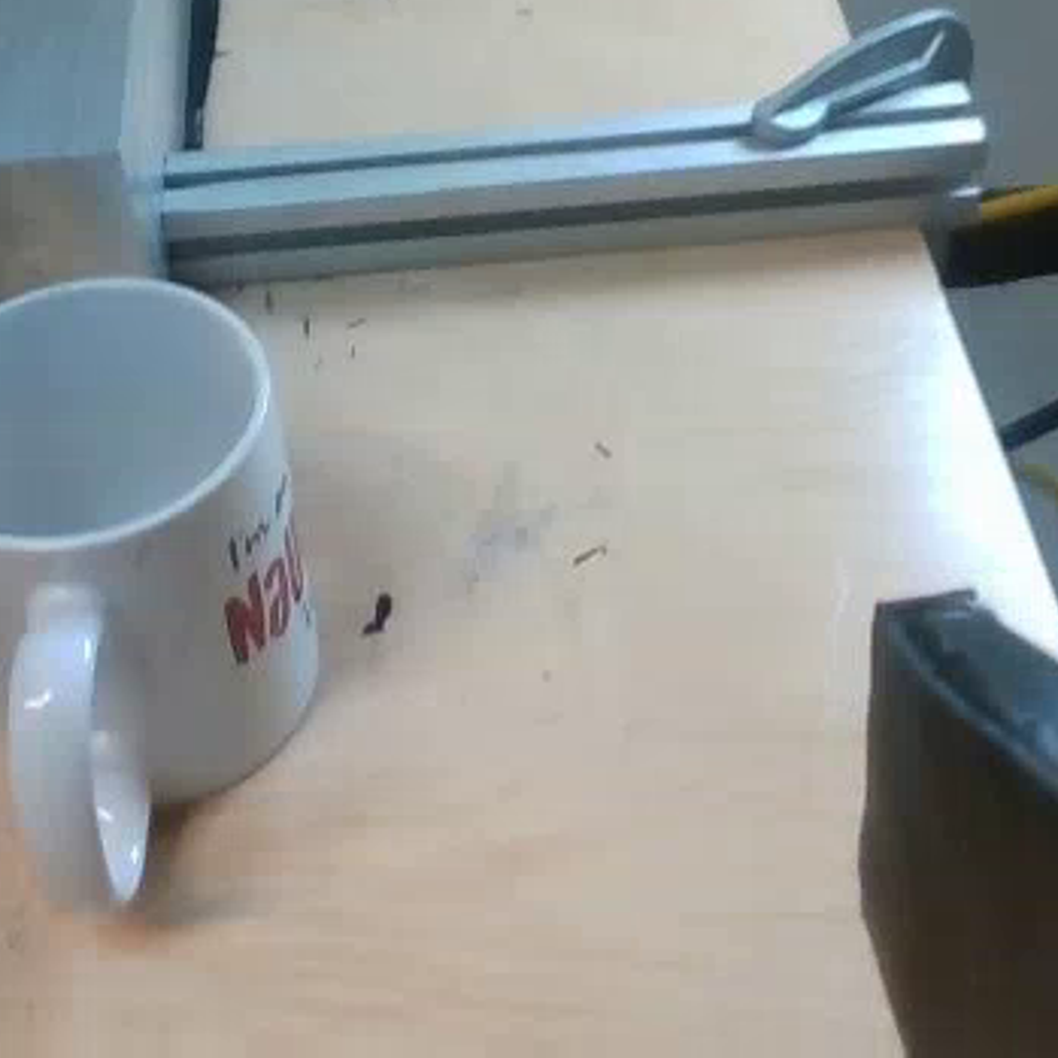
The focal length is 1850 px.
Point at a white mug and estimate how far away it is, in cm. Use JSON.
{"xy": [86, 444], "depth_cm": 44.3}
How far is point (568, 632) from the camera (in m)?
0.451
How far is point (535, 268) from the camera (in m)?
0.550
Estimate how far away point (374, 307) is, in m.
0.545
